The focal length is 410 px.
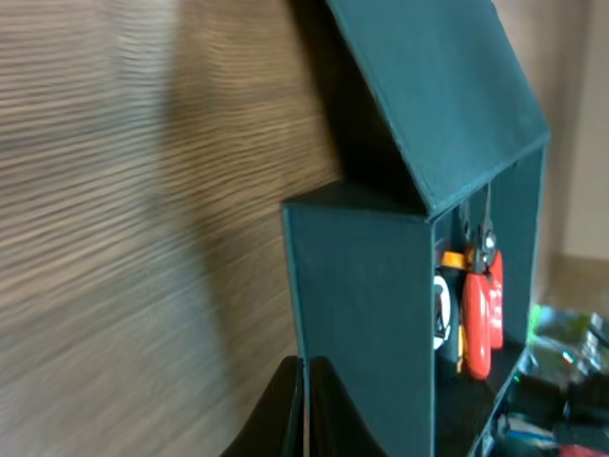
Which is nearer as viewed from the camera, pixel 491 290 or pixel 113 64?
pixel 113 64

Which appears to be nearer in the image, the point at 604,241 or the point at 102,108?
the point at 102,108

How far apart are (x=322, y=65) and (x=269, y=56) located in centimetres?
3.9

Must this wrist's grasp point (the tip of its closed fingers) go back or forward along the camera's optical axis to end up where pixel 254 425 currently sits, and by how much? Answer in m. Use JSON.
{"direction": "back", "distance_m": 0.032}

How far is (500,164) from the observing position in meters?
0.202

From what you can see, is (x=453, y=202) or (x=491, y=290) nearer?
(x=453, y=202)

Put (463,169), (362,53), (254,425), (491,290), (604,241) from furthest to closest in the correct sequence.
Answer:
(604,241)
(491,290)
(463,169)
(362,53)
(254,425)

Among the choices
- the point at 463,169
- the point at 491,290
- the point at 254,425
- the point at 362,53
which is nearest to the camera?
the point at 254,425

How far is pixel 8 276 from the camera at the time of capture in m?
0.120

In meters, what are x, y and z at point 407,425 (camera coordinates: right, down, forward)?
(0.050, 0.096, 0.198)

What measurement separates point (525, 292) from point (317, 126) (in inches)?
9.13

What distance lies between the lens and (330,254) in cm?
19.3

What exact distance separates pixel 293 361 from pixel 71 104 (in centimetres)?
10.3

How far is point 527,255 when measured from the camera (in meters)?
0.320

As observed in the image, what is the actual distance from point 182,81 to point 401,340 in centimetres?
14.1

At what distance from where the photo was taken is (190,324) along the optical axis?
0.172 meters

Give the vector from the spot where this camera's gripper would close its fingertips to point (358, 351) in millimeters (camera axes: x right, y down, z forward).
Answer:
(26, 26, 108)

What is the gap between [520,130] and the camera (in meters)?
0.237

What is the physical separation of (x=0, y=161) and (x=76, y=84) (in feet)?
0.105

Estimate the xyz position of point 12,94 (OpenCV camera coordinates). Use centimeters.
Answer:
(-8.2, -3.7, 11.5)

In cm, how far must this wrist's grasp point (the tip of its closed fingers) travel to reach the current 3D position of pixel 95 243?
8.7

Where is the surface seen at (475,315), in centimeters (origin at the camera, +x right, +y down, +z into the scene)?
(12.1, 6.2, 29.0)

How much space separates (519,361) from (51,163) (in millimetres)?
343

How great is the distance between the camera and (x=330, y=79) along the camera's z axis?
22.0 cm

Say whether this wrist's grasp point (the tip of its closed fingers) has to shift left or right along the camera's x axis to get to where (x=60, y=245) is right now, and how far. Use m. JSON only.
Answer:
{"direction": "left", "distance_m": 0.077}

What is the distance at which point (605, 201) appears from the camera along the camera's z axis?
33.03 inches

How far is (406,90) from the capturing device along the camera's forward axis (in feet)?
0.525
